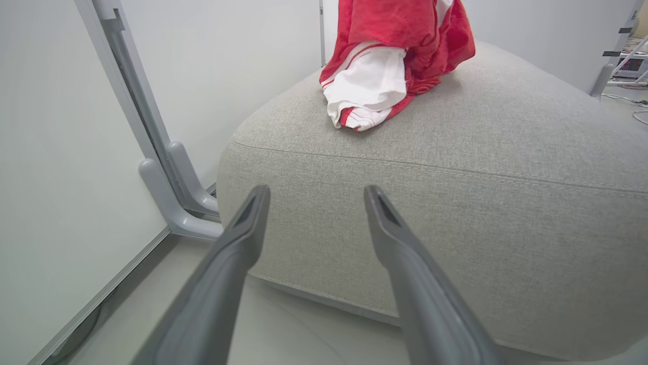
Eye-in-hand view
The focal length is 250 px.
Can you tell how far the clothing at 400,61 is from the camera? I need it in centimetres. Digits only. 28.5
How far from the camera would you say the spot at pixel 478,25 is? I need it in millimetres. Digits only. 1084
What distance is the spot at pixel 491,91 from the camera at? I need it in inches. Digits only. 12.5
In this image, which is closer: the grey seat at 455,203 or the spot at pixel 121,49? grey seat at 455,203
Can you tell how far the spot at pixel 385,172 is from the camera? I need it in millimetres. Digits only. 252
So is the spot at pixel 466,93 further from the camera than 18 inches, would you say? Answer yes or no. no
